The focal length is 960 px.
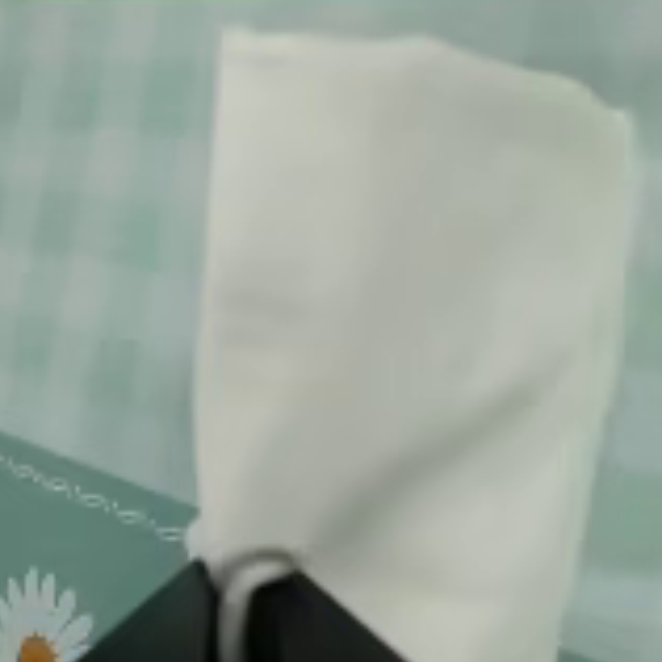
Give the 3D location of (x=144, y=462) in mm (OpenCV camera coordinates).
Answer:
(-108, 77, 549)

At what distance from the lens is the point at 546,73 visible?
16.64 inches

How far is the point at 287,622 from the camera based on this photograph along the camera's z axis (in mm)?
156

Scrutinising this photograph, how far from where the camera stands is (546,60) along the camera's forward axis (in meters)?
0.425

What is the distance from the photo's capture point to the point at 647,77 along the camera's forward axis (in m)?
0.399

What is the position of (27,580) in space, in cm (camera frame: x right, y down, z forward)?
(-19.8, 16.3, 60.3)

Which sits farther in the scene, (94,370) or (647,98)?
(94,370)

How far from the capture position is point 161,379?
545 mm

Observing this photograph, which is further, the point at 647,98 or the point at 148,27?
the point at 148,27

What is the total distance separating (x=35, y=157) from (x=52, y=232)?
0.186ft

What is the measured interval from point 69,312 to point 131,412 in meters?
0.087

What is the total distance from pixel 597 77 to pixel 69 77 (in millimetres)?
348

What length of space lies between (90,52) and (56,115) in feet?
0.152

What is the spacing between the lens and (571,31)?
419 mm

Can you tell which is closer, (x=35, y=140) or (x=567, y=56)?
(x=567, y=56)

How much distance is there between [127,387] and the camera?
56.0 centimetres

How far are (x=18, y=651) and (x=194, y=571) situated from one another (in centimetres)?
49.1

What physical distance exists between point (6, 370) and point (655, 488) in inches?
16.61

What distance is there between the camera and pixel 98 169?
59.1 centimetres

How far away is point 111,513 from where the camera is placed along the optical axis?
56.1 cm

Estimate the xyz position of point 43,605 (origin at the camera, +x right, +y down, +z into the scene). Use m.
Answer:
(-0.183, 0.176, 0.592)
